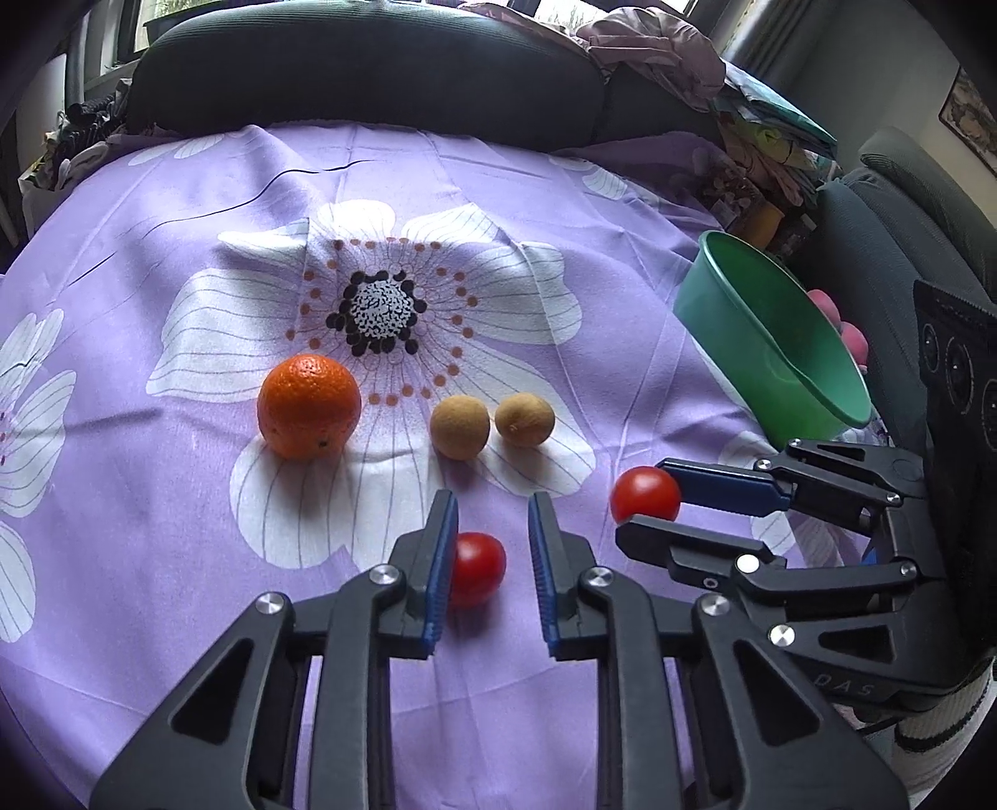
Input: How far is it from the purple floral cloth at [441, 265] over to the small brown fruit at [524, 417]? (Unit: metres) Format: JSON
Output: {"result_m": 0.100}
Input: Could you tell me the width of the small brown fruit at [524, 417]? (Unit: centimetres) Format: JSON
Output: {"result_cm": 2.6}
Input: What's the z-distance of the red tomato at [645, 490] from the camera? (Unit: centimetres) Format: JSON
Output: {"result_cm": 12.6}
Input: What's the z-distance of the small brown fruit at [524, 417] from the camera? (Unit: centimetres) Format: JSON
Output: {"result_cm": 16.5}
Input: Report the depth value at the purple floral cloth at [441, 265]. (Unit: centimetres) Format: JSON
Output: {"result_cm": 20.0}
